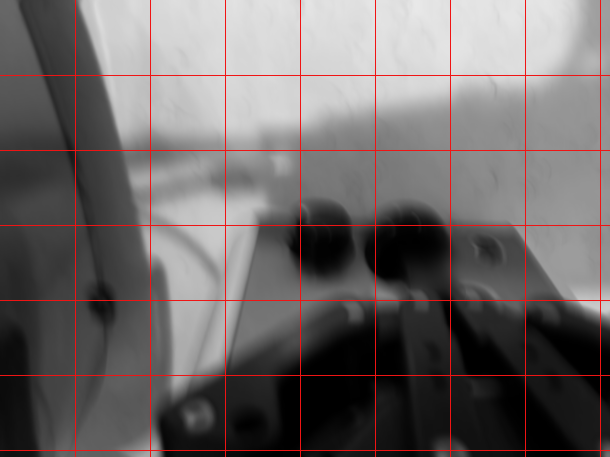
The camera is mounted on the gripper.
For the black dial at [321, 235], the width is 2.7cm.
